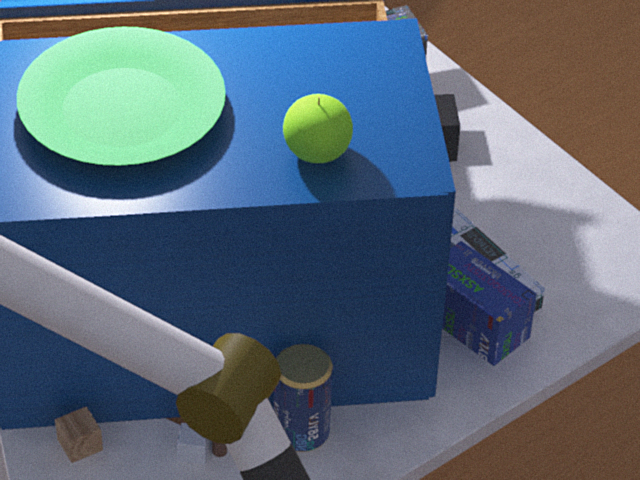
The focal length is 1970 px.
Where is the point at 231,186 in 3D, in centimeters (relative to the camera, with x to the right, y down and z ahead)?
(-9.5, -5.7, 210.0)

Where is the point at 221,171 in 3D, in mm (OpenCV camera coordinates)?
(-106, -74, 2116)

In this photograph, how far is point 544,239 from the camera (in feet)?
8.316

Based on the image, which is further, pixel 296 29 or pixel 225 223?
pixel 296 29

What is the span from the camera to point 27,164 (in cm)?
211.7

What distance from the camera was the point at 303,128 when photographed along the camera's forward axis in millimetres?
2081

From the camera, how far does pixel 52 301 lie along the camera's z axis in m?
1.682

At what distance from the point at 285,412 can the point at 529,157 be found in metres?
0.602

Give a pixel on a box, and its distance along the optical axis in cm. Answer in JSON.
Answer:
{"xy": [486, 305], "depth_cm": 234.0}

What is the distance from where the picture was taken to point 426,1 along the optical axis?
13.193ft

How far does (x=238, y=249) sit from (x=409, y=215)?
0.188 meters

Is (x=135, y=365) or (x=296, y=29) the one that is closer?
(x=135, y=365)

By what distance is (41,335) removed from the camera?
7.175 feet

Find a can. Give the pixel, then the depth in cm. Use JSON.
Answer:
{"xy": [304, 396], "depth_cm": 220.6}

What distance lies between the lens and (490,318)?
2.333 meters

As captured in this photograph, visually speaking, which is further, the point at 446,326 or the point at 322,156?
the point at 446,326

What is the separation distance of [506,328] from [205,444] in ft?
1.277

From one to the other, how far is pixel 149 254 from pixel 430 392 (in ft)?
1.381

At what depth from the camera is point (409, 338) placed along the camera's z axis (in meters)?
2.259
